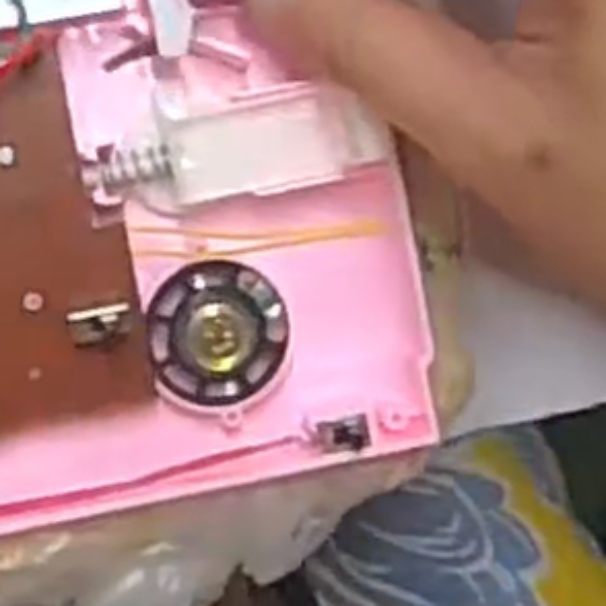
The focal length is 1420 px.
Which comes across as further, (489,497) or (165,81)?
(489,497)

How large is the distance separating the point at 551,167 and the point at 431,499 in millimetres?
203

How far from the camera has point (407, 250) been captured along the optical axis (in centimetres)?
27.8

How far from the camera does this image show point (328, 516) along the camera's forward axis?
291mm

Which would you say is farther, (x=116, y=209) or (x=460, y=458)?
(x=460, y=458)

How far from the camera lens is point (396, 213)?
277 mm

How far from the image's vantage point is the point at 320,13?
0.254 m

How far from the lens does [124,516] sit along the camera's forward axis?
28.2 cm

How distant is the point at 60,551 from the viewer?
27.9 cm

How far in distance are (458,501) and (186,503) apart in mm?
154

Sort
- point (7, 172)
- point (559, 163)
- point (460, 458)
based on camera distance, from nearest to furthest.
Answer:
point (559, 163), point (7, 172), point (460, 458)

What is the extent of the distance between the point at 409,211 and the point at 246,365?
0.044 meters

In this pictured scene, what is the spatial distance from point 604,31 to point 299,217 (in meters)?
0.087

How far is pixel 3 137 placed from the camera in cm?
26.6

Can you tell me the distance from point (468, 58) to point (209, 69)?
63mm

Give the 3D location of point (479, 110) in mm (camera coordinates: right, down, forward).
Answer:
(29, -32, 235)

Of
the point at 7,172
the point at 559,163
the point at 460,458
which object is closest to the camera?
the point at 559,163

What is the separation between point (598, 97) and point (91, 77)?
10.6 cm

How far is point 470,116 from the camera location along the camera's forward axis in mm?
236

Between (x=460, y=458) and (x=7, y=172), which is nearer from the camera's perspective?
(x=7, y=172)

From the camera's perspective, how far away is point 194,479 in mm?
283

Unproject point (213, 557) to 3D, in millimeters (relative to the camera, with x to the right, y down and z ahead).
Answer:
(-18, 51, 291)

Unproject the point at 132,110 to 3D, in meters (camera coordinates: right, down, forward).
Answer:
(-0.034, -0.038, 0.281)
